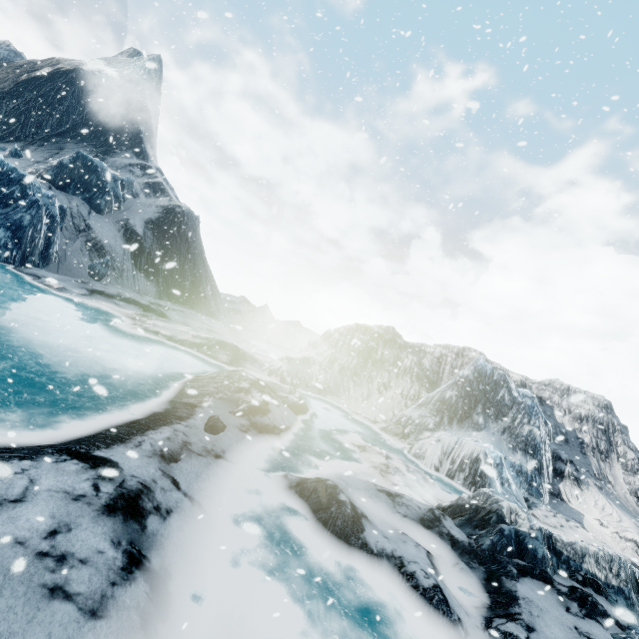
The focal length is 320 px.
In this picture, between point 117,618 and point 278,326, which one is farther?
point 278,326

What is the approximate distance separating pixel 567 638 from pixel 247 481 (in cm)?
543

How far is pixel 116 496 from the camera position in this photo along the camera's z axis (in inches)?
155

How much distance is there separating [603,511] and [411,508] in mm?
11069

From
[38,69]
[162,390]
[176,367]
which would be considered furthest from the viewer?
[38,69]

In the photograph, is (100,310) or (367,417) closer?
(367,417)

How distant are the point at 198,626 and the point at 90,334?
1183cm

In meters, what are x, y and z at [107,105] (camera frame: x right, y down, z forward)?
(-28.35, -28.61, 42.69)

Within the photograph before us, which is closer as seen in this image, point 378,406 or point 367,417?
point 367,417

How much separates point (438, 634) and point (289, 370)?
509 inches

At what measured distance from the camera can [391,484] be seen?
27.4ft

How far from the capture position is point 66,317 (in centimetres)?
1352

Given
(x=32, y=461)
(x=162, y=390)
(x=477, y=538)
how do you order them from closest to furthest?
(x=32, y=461) < (x=477, y=538) < (x=162, y=390)

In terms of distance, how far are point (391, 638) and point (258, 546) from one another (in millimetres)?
2094

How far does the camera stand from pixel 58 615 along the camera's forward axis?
8.57 feet

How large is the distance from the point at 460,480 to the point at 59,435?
11305 millimetres

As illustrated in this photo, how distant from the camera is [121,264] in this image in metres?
26.9

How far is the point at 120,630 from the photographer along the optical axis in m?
2.81

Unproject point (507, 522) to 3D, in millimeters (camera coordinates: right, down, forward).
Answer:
(3974, 4290, 6746)

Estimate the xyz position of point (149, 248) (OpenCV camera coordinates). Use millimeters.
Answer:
(-16342, -6853, 30672)

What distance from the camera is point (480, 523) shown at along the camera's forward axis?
6.95 metres

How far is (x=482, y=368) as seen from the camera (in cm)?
1825

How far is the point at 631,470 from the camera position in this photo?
1534 centimetres
